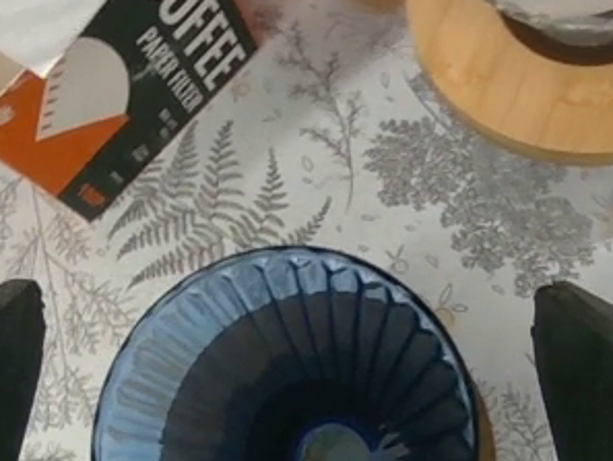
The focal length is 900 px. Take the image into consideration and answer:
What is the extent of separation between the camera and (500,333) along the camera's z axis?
40.4 cm

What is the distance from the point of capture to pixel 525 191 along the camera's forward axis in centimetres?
42.2

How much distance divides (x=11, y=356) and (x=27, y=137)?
26.8 cm

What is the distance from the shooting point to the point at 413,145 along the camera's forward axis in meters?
0.443

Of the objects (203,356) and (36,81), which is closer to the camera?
(203,356)

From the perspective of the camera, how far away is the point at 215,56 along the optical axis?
45.1 cm

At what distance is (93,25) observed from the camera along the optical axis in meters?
0.368

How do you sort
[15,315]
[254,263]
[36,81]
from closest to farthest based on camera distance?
[15,315]
[254,263]
[36,81]

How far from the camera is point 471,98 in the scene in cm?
28.6

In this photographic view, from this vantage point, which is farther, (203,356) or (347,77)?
(347,77)

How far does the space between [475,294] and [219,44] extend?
17.6cm

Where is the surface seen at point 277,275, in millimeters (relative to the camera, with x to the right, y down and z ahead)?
(-8, 12, 236)

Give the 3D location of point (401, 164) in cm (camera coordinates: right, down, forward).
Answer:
(4.7, -3.3, 44.1)

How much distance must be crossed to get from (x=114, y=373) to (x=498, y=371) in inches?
8.50

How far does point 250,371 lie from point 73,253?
0.235 metres

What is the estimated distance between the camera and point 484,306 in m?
0.409

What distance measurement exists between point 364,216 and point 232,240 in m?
0.068

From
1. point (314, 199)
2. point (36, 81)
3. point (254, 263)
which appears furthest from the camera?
point (314, 199)

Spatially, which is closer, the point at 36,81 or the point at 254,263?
the point at 254,263

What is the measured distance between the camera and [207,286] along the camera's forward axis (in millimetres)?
235

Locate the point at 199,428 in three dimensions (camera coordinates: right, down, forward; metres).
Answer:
(-0.030, 0.055, 0.253)

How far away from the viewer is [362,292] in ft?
0.756

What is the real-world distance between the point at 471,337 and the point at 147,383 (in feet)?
0.674
